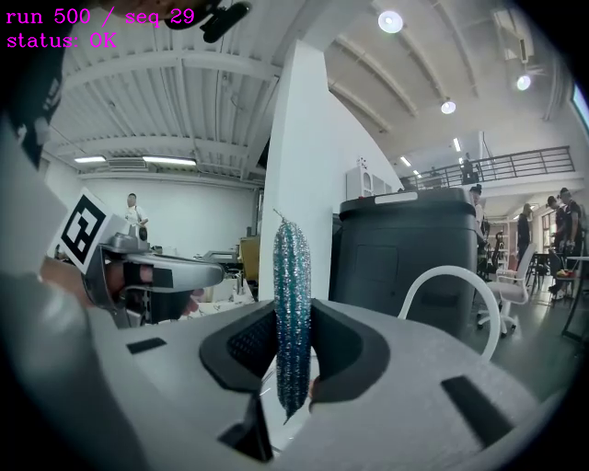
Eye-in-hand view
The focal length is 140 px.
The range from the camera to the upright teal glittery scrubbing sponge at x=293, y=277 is 9 centimeters.
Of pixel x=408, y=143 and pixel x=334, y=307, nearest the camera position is pixel x=334, y=307.
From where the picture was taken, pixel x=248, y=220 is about 405 centimeters away.
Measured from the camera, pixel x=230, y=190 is 386 centimeters away.
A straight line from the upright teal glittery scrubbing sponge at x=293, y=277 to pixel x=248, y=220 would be 423 centimeters long.
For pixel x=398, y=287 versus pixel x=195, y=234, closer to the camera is pixel x=398, y=287.
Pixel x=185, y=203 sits 330 centimeters from the camera.
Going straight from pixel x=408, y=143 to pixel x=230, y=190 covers 658 centimeters.
